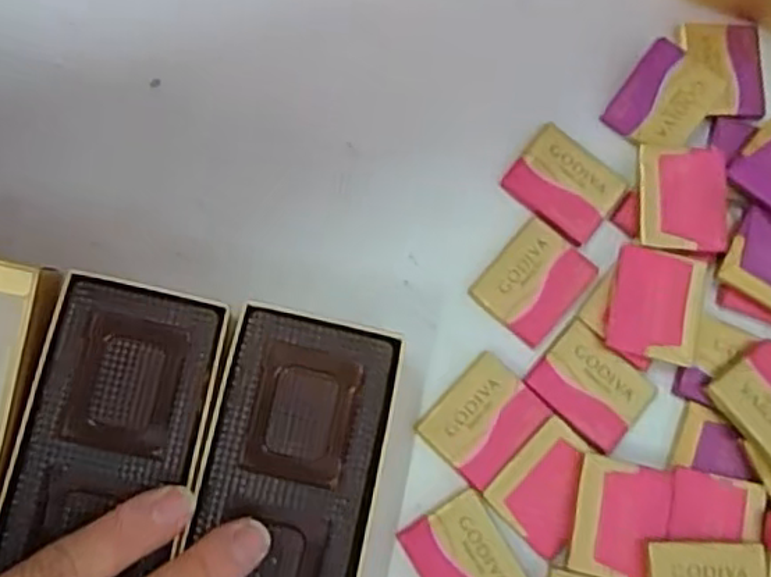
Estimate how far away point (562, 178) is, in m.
0.301
